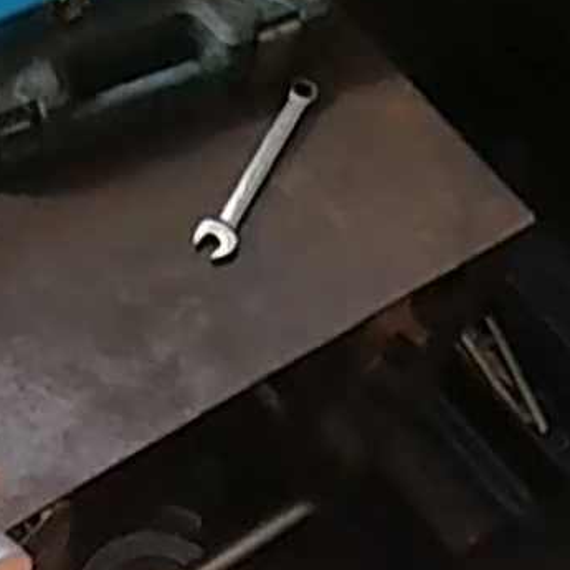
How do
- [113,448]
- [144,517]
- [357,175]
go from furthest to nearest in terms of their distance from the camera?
[144,517] > [357,175] > [113,448]

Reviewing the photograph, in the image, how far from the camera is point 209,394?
667mm

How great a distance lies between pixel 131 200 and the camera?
0.71 meters

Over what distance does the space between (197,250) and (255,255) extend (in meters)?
0.04

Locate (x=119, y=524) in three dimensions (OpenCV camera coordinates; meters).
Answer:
(-0.178, 0.258, 1.238)

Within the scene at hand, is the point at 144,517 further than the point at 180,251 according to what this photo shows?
Yes

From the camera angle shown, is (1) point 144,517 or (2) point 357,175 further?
(1) point 144,517

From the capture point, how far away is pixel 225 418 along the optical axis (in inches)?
49.16

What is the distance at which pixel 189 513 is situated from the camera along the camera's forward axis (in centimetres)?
125.8

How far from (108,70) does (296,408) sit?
2.066 ft

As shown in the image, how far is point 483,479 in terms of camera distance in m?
1.29

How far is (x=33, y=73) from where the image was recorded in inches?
27.10

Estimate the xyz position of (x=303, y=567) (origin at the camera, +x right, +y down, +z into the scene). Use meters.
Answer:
(0.019, 0.312, 1.289)

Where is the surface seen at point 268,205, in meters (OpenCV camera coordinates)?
(-0.011, -0.050, 0.736)

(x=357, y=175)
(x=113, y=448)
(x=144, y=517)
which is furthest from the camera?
(x=144, y=517)

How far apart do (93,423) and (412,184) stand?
0.26 meters

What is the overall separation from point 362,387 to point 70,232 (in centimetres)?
63.7

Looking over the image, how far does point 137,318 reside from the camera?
2.219 feet

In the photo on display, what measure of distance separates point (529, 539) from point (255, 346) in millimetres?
723

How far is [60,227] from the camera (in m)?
0.69

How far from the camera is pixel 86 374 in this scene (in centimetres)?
65.4

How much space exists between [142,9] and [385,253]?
0.21 m
